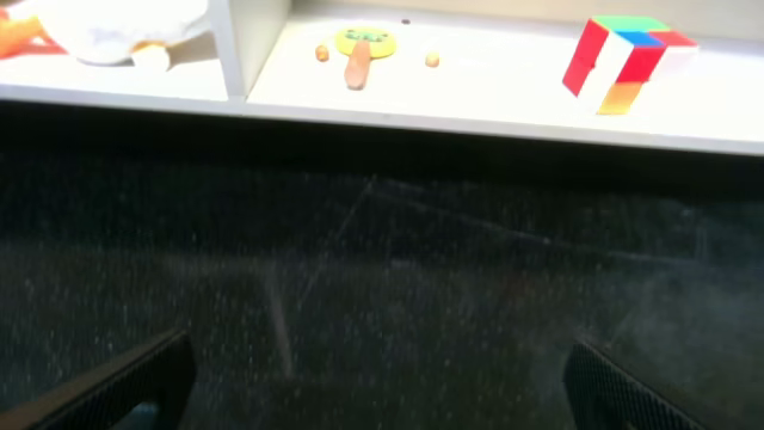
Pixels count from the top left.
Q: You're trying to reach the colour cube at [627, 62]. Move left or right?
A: Right
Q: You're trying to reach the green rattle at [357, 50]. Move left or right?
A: Left
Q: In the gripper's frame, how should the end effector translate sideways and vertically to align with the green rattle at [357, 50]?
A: 0.022 m left and 0.045 m up
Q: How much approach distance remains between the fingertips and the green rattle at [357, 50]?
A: 0.251 m
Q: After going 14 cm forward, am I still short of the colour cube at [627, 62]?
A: Yes
